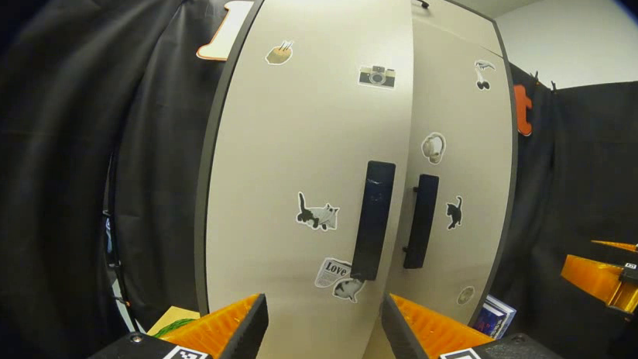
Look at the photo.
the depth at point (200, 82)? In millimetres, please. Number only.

656

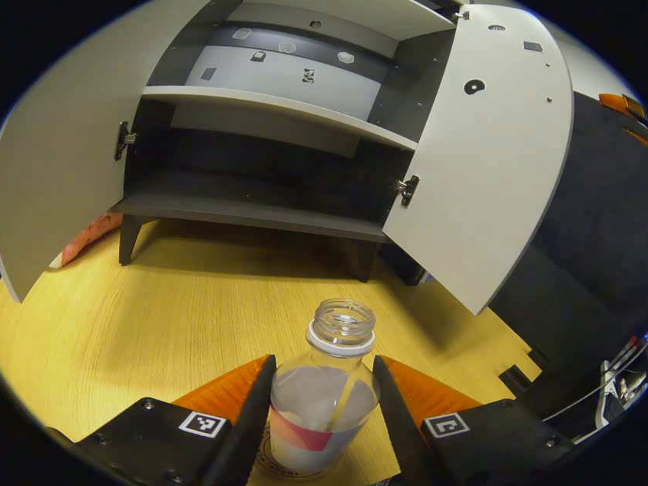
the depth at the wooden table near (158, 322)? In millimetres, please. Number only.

243

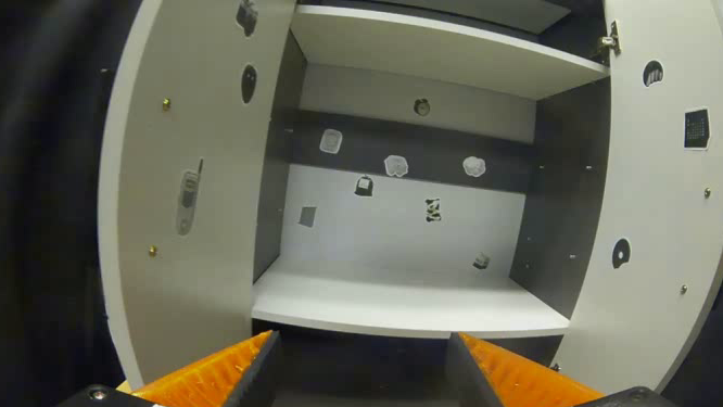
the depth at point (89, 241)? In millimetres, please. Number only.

575

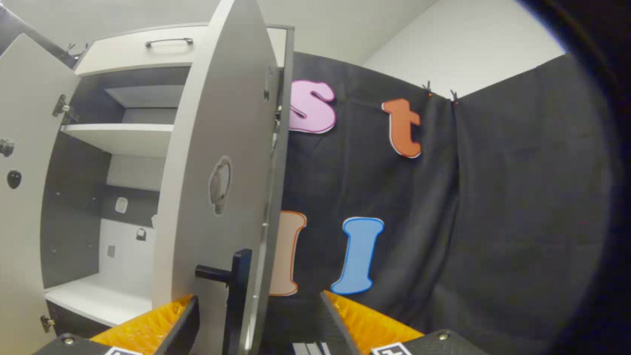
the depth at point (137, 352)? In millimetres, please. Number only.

51

